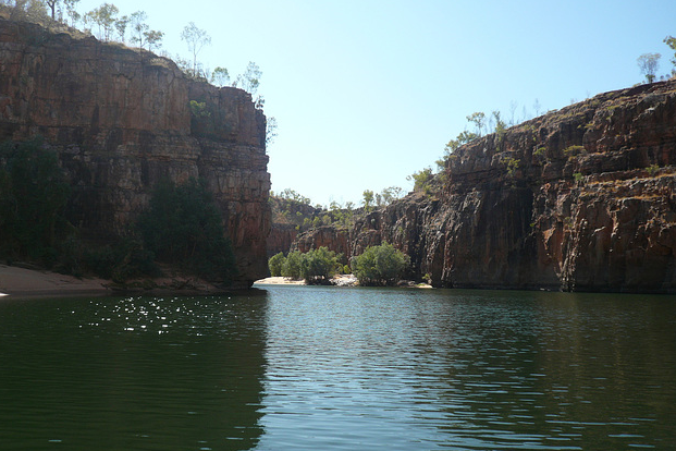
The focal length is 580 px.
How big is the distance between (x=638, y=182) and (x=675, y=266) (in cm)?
1206

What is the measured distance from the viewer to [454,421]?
38.6ft

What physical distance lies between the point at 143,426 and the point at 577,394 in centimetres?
1011

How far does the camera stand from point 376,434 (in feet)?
34.8

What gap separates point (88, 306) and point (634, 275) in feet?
219

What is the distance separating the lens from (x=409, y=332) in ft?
94.4

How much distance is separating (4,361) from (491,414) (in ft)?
44.5

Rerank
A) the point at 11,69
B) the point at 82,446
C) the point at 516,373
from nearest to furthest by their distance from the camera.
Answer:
the point at 82,446 → the point at 516,373 → the point at 11,69

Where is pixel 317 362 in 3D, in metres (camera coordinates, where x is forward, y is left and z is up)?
(19.04, 0.68, -4.46)

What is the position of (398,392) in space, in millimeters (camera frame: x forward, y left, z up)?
(14553, -1517, -4164)

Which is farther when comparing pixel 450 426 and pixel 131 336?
pixel 131 336

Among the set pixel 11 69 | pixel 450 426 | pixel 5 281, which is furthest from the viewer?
pixel 11 69

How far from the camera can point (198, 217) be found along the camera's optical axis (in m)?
72.3

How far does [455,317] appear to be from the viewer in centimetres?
3848

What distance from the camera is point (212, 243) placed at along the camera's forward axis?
72.3 meters

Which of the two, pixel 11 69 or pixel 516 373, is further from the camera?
pixel 11 69

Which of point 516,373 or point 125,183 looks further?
point 125,183

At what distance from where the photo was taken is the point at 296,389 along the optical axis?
1463 cm

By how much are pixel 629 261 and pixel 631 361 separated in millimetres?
63906

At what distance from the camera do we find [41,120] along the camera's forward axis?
2997 inches

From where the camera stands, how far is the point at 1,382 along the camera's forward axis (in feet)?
45.2

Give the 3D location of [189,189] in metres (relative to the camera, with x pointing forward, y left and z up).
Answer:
(74.51, 18.93, 4.66)

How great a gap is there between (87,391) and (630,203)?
77.1 metres
